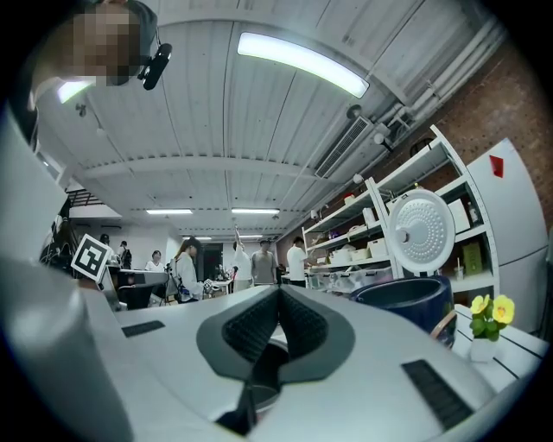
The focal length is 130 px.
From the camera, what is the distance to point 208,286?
121.8 centimetres

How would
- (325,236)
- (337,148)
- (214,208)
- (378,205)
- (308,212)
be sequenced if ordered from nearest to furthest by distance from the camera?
(378,205), (337,148), (325,236), (214,208), (308,212)

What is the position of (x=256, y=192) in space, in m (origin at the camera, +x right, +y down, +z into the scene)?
(-0.563, -0.729, 3.070)

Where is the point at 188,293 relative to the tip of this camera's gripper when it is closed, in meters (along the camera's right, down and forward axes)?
(-0.961, 0.705, 1.019)

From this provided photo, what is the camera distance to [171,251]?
13.312 feet

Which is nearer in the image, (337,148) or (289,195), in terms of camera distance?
(337,148)

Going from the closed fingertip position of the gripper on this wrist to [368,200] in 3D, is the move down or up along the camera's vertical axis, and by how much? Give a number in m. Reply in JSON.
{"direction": "up", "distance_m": 0.364}

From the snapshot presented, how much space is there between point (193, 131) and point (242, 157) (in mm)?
856

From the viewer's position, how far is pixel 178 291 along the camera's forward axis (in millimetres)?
1095

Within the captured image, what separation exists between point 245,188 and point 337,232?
2.17 metres

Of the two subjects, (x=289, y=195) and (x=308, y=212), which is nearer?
(x=289, y=195)

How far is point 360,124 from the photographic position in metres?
1.31

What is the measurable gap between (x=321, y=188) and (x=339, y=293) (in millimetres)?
2412

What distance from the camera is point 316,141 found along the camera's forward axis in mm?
1847

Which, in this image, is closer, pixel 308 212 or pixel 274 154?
pixel 274 154

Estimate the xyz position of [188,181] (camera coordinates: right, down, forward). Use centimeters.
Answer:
(-187.9, -84.1, 232.0)

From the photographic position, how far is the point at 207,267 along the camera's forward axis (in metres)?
5.38

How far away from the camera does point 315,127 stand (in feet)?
5.27

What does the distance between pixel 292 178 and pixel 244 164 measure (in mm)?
1104

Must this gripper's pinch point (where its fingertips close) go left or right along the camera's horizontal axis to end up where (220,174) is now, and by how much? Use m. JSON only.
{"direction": "left", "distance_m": 1.134}

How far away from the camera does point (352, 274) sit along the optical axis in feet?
5.26

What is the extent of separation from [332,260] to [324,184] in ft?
5.89

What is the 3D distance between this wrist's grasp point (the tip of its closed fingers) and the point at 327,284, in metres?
2.46

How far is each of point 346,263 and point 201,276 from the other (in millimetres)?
6051

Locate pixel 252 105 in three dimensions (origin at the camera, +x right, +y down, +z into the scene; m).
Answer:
(-0.324, -1.410, 1.249)

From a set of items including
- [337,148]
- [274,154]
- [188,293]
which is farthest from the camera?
[274,154]

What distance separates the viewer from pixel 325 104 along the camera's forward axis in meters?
1.26
